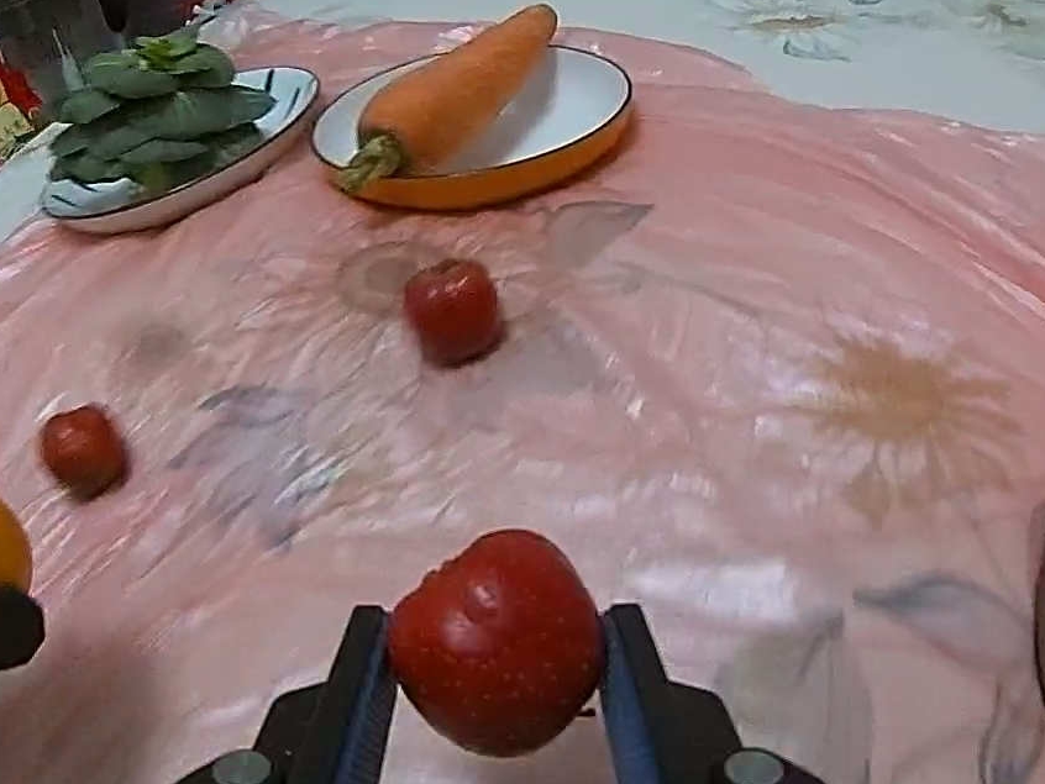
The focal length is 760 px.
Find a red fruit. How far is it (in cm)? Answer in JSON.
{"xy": [499, 645], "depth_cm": 9.9}
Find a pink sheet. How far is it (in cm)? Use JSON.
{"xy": [794, 383], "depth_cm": 23.4}
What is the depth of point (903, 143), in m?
0.312
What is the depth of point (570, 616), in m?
0.104
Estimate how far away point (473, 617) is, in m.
0.100
